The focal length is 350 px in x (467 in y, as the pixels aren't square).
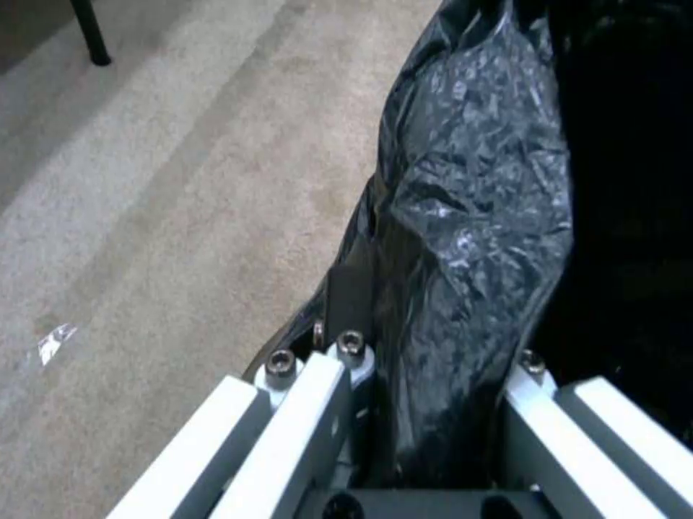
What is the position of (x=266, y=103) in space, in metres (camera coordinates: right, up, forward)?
(-0.134, 0.199, 0.604)

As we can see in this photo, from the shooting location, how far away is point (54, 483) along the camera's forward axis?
1.064 feet

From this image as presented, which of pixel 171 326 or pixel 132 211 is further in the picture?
pixel 132 211

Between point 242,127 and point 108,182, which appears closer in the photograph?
point 108,182

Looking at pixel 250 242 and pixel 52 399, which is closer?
pixel 52 399

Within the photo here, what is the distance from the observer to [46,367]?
36.6 cm

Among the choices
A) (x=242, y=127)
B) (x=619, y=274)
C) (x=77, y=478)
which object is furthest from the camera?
(x=242, y=127)

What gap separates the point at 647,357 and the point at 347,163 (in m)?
0.44

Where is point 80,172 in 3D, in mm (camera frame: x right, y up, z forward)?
(-361, 88, 478)

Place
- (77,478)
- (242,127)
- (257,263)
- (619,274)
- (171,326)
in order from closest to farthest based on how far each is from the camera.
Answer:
1. (619,274)
2. (77,478)
3. (171,326)
4. (257,263)
5. (242,127)

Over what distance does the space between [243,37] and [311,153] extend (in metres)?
0.26

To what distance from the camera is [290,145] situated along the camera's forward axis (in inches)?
22.36

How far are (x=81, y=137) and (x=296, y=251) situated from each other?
1.118ft

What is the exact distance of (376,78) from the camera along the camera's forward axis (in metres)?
0.68

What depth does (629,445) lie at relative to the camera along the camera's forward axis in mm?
68

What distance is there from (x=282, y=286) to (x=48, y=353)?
253 mm

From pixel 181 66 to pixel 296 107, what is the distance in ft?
0.68

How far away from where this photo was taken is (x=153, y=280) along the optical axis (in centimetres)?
42.8

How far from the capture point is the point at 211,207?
49.1 centimetres

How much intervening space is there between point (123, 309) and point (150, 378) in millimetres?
76

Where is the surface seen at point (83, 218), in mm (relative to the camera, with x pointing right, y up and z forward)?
(-334, 38, 447)

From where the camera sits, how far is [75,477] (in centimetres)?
32.9

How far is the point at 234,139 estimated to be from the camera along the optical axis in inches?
21.88
